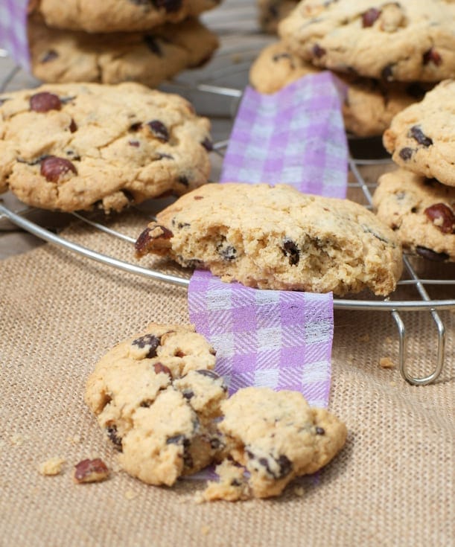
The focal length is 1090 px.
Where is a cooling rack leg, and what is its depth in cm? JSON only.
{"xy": [404, 350], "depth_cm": 33.0}
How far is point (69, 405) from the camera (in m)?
0.314
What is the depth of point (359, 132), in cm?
43.0
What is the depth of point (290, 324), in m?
0.321
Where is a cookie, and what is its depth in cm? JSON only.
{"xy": [276, 239], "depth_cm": 32.4}
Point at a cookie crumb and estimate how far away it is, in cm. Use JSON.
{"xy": [91, 471], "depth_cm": 28.9}
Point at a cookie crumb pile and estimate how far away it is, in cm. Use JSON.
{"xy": [203, 420], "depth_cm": 29.4}
